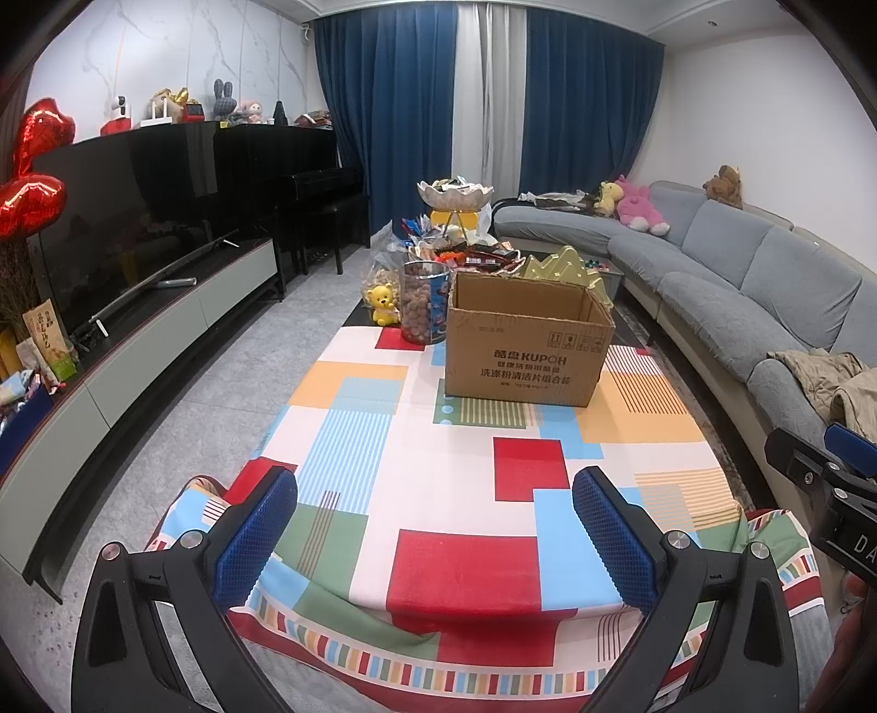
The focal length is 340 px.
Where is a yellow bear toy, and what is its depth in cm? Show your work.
Location: (385, 315)
Edges: (377, 285), (387, 325)
Size in pixels = √((387 - 377)² + (325 - 285)²) = 41 px
Actual size ≈ 8.8 cm
Depth = focal length · actual size / size in pixels = 340 · 8.8 / 41 = 73.0 cm
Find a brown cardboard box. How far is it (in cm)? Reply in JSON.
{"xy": [522, 340], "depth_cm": 44.7}
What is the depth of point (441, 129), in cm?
216.1
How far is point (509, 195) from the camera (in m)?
2.530
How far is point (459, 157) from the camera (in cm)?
229.9
